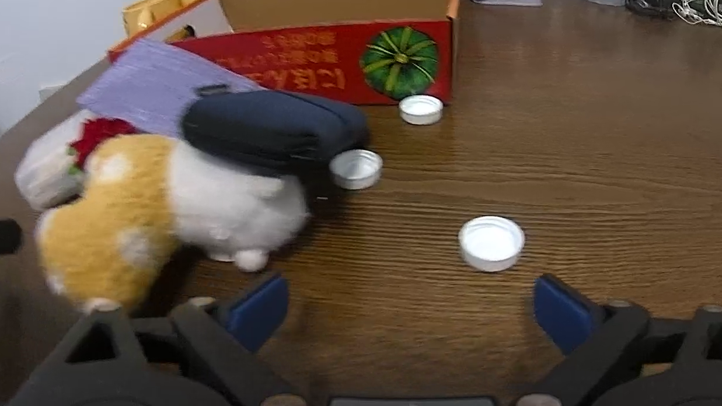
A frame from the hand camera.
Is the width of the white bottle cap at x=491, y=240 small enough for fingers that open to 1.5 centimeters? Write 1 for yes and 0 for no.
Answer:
0
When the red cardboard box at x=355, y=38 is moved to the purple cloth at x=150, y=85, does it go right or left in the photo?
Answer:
Left
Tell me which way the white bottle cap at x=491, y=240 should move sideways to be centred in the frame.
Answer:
Left
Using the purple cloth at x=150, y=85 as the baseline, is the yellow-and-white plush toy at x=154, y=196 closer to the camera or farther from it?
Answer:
Closer
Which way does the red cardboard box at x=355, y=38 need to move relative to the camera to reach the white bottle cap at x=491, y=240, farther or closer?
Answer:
Closer
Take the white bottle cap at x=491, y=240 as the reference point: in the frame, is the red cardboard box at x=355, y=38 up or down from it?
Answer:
Up
